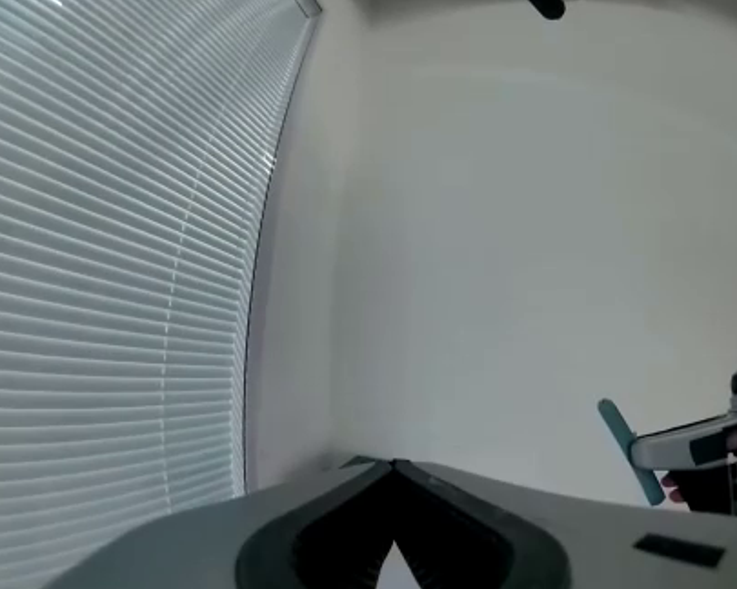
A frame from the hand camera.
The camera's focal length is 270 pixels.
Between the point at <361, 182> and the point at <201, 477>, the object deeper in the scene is the point at <361, 182>.
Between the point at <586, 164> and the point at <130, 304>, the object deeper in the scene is the point at <586, 164>.
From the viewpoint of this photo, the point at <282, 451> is 552 millimeters away.
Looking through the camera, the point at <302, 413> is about 634 millimeters away.
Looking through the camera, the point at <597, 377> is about 484 millimeters away.
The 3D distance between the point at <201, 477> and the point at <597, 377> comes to 854 millimeters.
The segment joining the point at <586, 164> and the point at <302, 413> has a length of 1005 millimeters.
